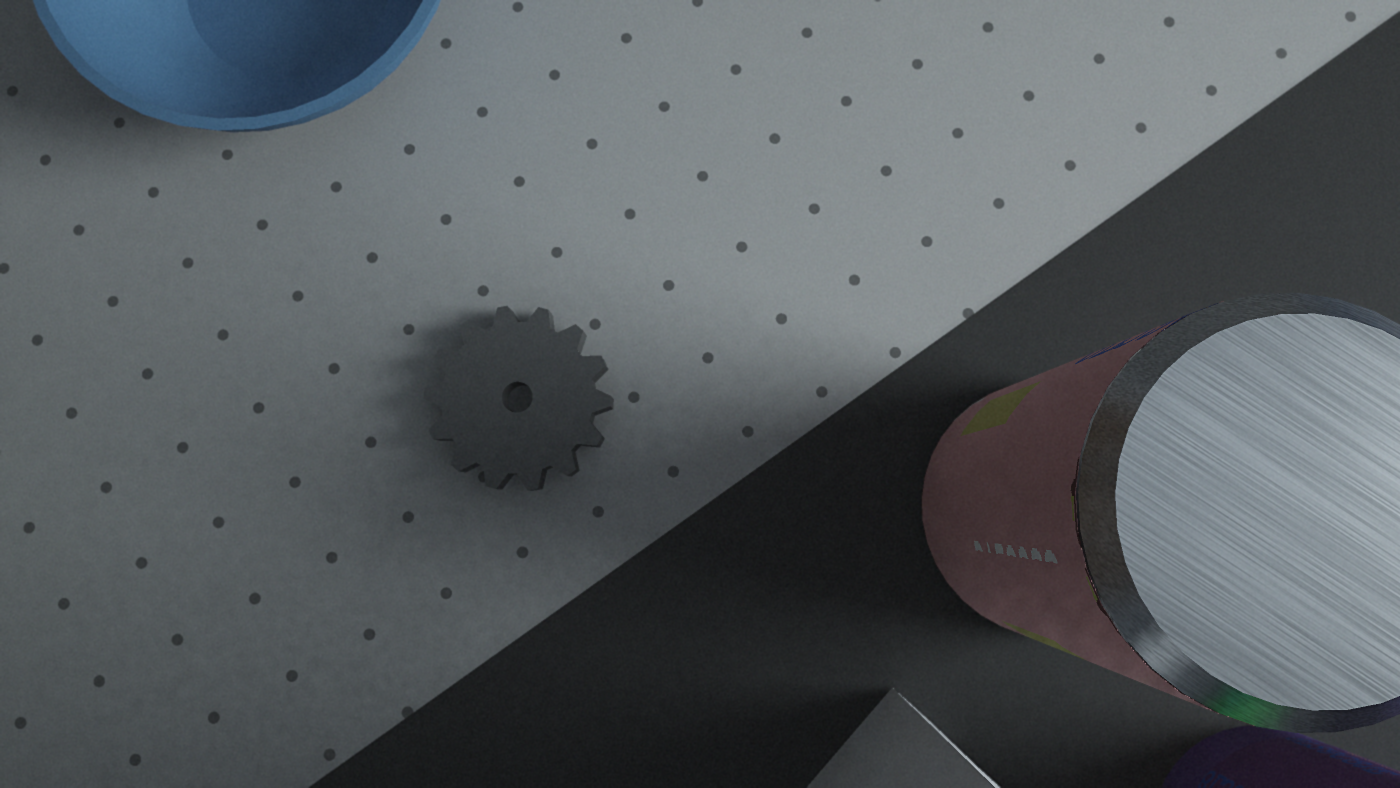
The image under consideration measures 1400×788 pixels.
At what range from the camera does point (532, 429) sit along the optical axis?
10.49 inches

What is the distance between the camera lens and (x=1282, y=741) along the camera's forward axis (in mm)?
247

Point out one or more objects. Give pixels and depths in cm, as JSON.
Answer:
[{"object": "can", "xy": [1197, 510], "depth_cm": 15.0}]

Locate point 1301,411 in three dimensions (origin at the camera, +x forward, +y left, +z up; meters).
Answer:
(0.152, -0.089, -0.003)

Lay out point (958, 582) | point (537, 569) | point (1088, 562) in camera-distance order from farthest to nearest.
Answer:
point (537, 569) > point (958, 582) > point (1088, 562)

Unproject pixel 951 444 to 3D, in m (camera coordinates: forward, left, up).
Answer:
(0.251, -0.062, -0.012)

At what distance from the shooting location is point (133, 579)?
0.271 meters

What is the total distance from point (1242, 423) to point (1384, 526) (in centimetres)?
2.5

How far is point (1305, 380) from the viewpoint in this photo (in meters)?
0.152

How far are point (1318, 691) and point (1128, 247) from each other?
6.22 inches

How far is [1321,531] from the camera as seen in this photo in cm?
15.0

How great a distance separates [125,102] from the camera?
250 mm

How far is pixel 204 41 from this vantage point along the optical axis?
28.4cm

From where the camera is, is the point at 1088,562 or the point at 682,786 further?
the point at 682,786

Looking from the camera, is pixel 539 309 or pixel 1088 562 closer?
pixel 1088 562

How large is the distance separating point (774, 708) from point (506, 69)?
0.188 metres

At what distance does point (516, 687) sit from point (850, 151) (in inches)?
6.69

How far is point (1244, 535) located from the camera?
150 mm
